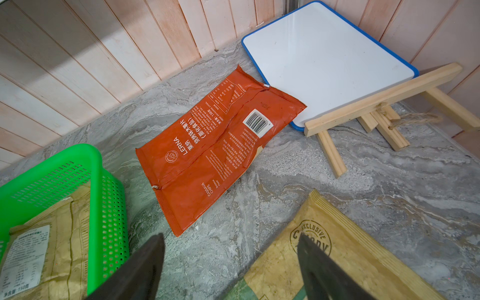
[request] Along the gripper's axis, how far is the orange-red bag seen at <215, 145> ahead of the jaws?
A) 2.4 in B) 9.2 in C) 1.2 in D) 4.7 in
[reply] B
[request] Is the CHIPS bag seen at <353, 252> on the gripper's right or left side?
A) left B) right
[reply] B
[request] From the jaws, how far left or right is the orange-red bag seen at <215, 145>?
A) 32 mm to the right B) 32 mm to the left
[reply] B
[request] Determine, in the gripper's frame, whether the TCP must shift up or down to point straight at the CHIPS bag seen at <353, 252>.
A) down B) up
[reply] A
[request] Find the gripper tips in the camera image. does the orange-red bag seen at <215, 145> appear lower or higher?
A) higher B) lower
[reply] A
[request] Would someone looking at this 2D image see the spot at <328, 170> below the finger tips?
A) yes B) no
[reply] B
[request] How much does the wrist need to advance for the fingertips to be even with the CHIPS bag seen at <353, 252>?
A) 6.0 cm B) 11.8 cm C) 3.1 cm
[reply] A
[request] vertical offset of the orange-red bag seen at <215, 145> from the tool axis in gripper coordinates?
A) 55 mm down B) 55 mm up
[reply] A
